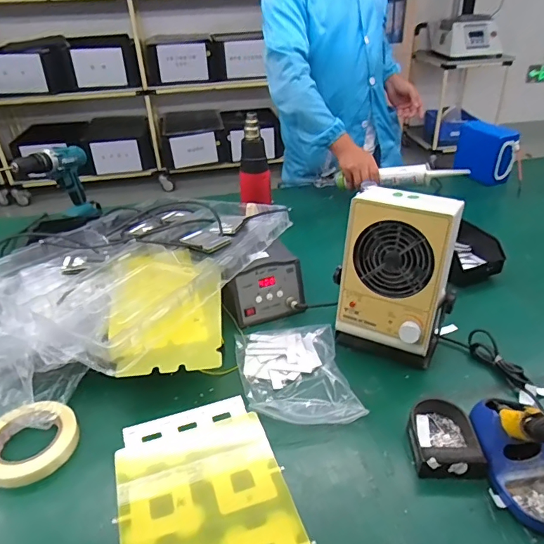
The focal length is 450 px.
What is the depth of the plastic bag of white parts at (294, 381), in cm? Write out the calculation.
Edge pixels: (248, 407), (366, 408)
True size ≈ 17.9 cm
Size in the image = √((366 - 248)² + (408 - 407)²) = 118 px
Distance = focal length · true size / size in the image = 450 · 17.9 / 118 = 68.3 cm
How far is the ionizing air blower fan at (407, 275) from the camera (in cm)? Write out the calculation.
Edge pixels: (413, 191), (382, 356)
True size ≈ 25.3 cm
Size in the image = √((413 - 382)² + (356 - 191)²) = 168 px
Distance = focal length · true size / size in the image = 450 · 25.3 / 168 = 67.8 cm
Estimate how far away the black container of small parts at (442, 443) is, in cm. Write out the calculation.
Edge pixels: (410, 445), (480, 446)
True size ≈ 8.7 cm
Size in the image = √((480 - 410)² + (446 - 445)²) = 70 px
Distance = focal length · true size / size in the image = 450 · 8.7 / 70 = 55.9 cm
